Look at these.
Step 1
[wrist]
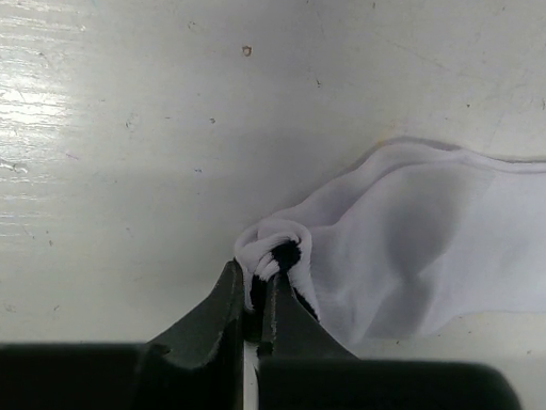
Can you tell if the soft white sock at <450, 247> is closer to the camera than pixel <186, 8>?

No.

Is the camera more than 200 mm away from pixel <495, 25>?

No.

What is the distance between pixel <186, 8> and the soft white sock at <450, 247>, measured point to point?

Around 138 mm.

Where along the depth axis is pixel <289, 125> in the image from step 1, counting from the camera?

Around 138 mm.

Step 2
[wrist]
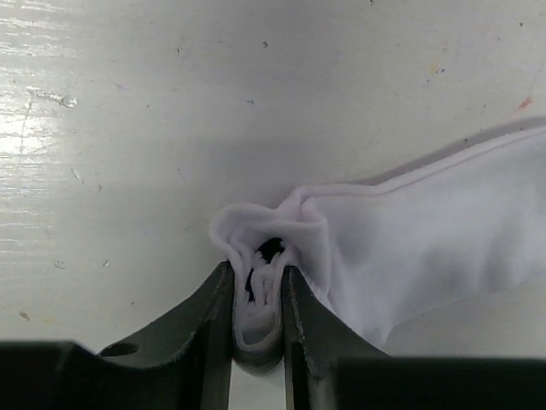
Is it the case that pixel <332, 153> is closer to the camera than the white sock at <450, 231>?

Yes.

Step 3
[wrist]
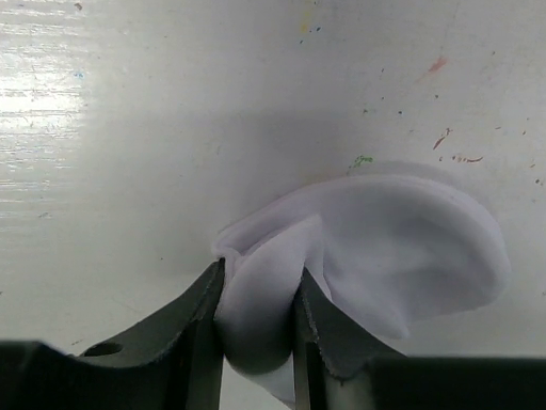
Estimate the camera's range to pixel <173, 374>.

Around 69 mm.

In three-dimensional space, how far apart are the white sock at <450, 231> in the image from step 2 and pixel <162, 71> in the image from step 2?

Around 130 mm.

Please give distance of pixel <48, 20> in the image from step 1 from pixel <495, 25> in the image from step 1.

Around 135 mm.

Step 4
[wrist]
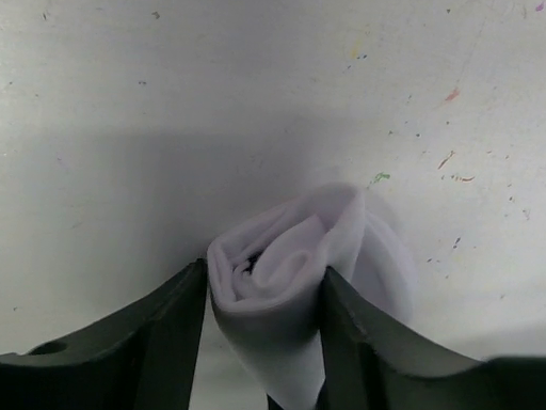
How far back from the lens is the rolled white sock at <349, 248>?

Around 146 mm.

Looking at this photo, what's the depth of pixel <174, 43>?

Around 111 mm.

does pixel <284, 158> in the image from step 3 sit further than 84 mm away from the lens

Yes.

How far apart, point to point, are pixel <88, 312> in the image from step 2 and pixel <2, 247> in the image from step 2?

Around 36 mm.

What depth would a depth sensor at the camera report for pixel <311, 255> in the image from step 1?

Around 165 mm.

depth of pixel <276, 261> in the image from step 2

Around 150 mm.

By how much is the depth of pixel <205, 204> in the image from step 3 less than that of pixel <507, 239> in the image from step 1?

44 mm.

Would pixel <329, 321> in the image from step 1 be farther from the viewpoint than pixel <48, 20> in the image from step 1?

Yes.

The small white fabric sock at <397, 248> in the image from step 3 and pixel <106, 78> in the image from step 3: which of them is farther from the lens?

The small white fabric sock at <397, 248> in the image from step 3.

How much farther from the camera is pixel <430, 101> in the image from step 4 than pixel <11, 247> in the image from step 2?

20 mm.

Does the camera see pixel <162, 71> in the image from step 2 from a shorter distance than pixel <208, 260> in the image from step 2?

Yes.

